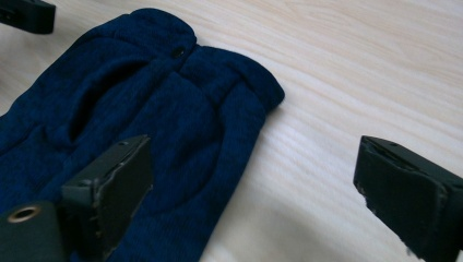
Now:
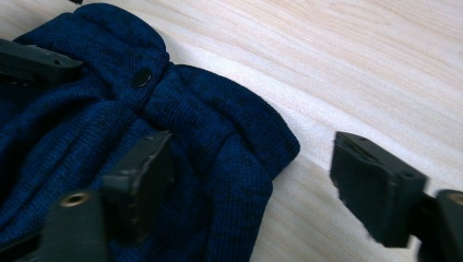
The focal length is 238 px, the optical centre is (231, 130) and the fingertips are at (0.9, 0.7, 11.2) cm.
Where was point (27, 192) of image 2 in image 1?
[98, 120]
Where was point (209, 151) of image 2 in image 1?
[223, 89]
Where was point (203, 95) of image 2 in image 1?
[221, 60]
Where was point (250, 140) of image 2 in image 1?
[251, 84]
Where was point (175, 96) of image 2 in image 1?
[201, 60]
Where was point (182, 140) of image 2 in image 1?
[206, 85]
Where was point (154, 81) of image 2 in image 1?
[186, 54]
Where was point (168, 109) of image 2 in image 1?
[196, 68]
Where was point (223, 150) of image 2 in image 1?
[233, 89]
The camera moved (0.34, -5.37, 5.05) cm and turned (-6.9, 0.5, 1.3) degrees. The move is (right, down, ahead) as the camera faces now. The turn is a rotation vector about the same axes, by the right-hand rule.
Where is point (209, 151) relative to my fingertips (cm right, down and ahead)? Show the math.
Match in image 1: (223, 89)
Lens distortion: small
With the camera's turn undone = (223, 89) rotated by (6.9, -0.5, -1.3) degrees = (219, 59)
Disparity in y = 59 - 151 = -92 px
Pixels from centre = 59 - 130 = -71 px
Depth = (focal length · move down - pixels from centre · move ahead) / disparity = (238 · (-5.37) - (-71) · 5.05) / (-92) = (-1278.06 - (-358.55)) / (-92) = -919.51 / (-92) = 10.0 cm
Right of the camera = (x - centre x) · depth / focal length = (209 - 231) · 10.0 / 238 = -0.9 cm
Down from the camera = (y - centre y) · depth / focal length = (151 - 130) · 10.0 / 238 = 0.9 cm
From the fingertips = (right, down, depth) - fingertips = (-0.9, 0.9, 10.0) - (0.9, 0.7, 11.2) = (-1.8, 0.2, -1.2) cm
Between the fingers? yes
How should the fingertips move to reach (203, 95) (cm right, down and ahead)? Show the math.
Match in image 1: (221, 60)
Lens distortion: small
With the camera's turn undone = (221, 60) rotated by (6.9, -0.5, -1.3) degrees = (216, 28)
Disparity in y = 28 - 95 = -67 px
Pixels from centre = 28 - 130 = -102 px
Depth = (focal length · move down - pixels from centre · move ahead) / disparity = (238 · (-5.37) - (-102) · 5.05) / (-67) = (-1278.06 - (-515.1)) / (-67) = -762.96 / (-67) = 11.4 cm
Right of the camera = (x - centre x) · depth / focal length = (203 - 231) · 11.4 / 238 = -1.3 cm
Down from the camera = (y - centre y) · depth / focal length = (95 - 130) · 11.4 / 238 = -1.7 cm
From the fingertips = (right, down, depth) - fingertips = (-1.3, -1.7, 11.4) - (0.9, 0.7, 11.2) = (-2.2, -2.4, 0.2) cm
Between the fingers? no
